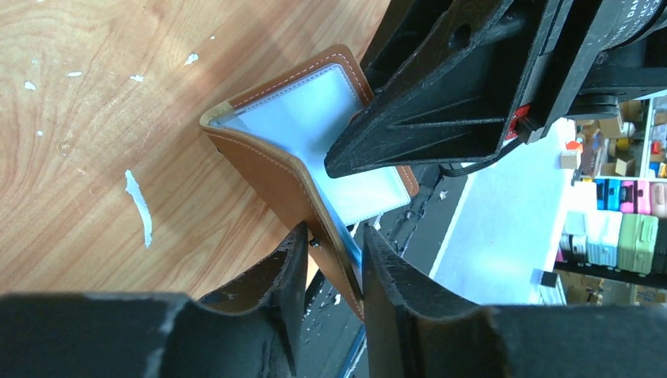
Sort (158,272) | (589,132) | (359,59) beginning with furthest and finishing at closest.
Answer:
(589,132)
(359,59)
(158,272)

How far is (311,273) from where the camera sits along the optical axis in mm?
219

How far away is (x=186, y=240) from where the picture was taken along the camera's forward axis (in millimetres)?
162

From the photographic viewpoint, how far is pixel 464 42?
0.114 metres

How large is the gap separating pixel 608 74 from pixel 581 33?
18.7 centimetres

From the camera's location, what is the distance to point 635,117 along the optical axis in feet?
12.613

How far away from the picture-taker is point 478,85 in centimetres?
13.9

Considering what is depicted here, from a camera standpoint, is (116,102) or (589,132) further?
(589,132)

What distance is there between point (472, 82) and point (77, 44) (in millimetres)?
152

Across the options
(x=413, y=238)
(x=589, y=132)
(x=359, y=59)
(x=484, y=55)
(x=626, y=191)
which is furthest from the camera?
(x=589, y=132)

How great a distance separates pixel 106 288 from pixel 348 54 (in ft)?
0.448

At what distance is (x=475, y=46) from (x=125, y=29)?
0.135m

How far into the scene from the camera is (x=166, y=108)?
152 millimetres

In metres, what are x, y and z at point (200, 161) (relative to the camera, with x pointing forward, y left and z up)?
(0.164, 0.063, 0.013)

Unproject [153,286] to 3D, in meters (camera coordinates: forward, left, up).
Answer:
(0.152, 0.080, -0.044)

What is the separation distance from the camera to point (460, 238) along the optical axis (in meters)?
0.368

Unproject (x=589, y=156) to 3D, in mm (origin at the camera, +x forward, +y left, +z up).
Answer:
(3458, -2644, 334)

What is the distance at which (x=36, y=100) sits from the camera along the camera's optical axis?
0.121m

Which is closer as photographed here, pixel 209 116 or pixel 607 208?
pixel 209 116

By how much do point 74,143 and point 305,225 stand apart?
93 mm

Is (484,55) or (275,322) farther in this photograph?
(484,55)

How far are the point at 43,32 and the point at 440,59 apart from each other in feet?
0.458

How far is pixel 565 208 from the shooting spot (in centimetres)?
75.0
